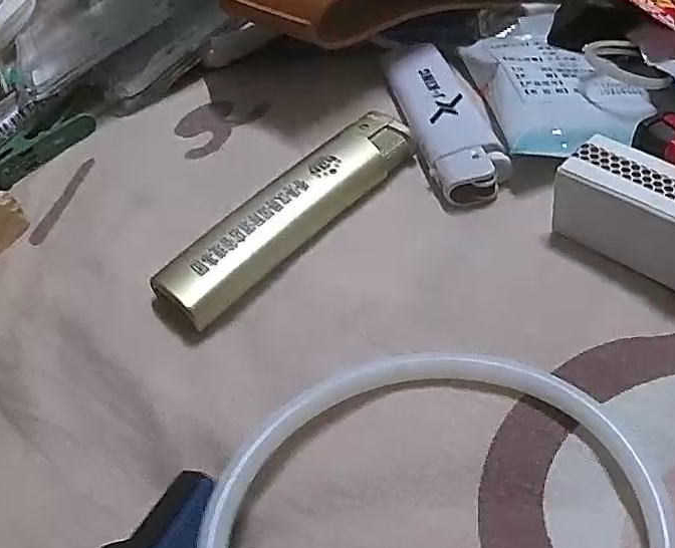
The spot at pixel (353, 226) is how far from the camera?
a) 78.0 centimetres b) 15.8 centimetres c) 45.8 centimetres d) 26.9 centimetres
b

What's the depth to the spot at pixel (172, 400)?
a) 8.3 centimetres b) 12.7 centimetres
b

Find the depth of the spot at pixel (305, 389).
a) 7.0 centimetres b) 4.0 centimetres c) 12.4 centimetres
c

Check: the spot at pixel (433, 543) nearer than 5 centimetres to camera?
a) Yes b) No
b

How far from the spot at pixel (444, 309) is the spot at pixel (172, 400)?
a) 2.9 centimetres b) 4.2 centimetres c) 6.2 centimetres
c

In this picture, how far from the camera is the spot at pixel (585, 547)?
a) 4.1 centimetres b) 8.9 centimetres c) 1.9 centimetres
b

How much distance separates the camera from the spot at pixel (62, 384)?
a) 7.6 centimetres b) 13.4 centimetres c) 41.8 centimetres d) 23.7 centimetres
b

